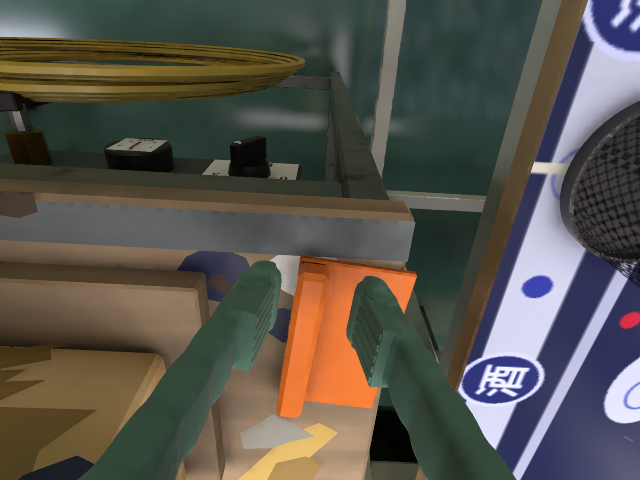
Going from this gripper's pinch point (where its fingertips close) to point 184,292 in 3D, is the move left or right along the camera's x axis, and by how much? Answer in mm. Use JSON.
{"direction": "left", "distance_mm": 67}

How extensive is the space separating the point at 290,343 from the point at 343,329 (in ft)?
0.108

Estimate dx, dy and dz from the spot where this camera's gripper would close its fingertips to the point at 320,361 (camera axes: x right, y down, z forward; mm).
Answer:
(3, 47, 61)

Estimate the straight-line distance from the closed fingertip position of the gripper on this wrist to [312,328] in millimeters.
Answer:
35

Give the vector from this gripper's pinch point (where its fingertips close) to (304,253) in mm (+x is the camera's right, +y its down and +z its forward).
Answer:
(-6, -21, 30)

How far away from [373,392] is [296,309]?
9.3 cm

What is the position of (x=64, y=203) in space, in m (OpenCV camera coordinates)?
(-0.129, -0.018, 0.191)

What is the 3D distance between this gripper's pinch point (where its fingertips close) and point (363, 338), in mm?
31

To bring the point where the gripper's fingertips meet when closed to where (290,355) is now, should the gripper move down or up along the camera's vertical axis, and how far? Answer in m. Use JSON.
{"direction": "down", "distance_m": 0.036}

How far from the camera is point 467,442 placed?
96 millimetres

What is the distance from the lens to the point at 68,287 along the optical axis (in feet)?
0.639

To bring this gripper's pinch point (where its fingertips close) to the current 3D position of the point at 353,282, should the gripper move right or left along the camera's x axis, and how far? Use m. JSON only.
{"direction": "right", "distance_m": 0.021}

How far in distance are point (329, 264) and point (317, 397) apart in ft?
0.341

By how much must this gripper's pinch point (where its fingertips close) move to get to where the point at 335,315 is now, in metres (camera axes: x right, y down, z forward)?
(0.011, 0.015, 0.044)

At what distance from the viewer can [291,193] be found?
232 mm

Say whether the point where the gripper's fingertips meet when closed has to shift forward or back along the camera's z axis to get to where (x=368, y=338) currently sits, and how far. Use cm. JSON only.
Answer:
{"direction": "back", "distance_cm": 2.4}

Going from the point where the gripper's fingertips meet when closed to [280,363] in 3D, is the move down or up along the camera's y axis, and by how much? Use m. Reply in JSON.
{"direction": "down", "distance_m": 0.051}

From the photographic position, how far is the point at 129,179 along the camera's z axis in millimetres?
237

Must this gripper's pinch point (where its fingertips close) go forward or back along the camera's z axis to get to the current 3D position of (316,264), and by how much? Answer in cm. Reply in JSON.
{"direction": "forward", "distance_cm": 2.3}

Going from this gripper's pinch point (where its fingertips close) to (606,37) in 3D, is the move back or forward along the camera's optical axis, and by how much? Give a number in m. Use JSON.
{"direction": "back", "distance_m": 0.020}
